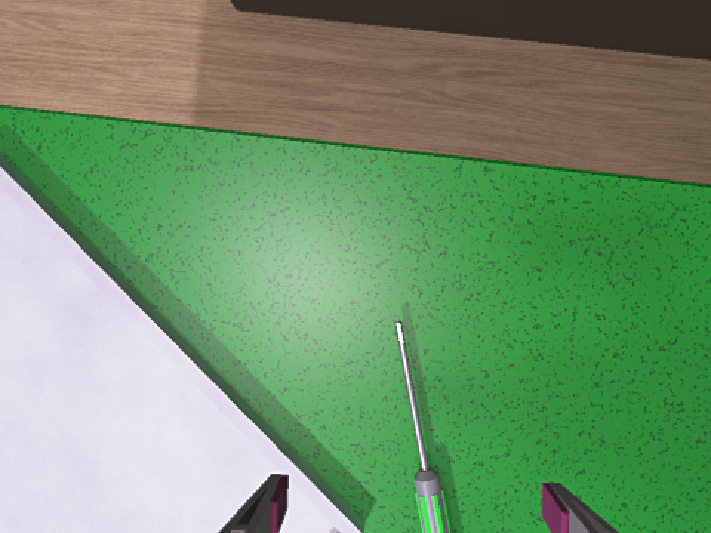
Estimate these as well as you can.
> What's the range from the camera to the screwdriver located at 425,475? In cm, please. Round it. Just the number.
25
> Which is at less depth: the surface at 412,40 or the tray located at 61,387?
tray located at 61,387
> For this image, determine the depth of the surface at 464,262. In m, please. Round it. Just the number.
0.26
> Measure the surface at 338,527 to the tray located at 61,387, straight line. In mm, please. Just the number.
149
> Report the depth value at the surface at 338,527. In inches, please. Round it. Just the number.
10
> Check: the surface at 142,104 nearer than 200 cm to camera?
Yes
